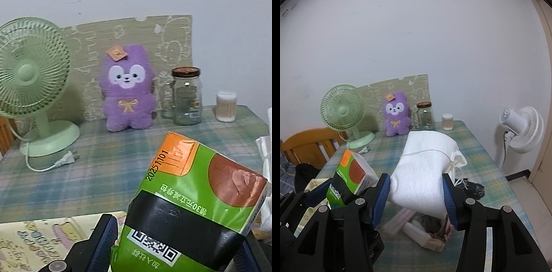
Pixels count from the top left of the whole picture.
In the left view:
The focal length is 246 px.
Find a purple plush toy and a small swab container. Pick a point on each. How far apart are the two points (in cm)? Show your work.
Purple plush toy: pixel (129, 92), depth ≈ 58.0 cm
Small swab container: pixel (226, 106), depth ≈ 62.0 cm
Difference across the image ≈ 24.9 cm
Depth difference = 62.0 − 58.0 = 4.0 cm
Total distance = √(difference across the image² + depth difference²) = √(24.9² + 4.0²) = 25.2 cm
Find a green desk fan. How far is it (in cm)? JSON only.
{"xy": [25, 84], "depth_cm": 41.1}
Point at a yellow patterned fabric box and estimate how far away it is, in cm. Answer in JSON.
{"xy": [9, 248], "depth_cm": 22.5}
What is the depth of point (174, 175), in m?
0.107
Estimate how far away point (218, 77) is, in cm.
70.0
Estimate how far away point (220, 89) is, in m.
0.720
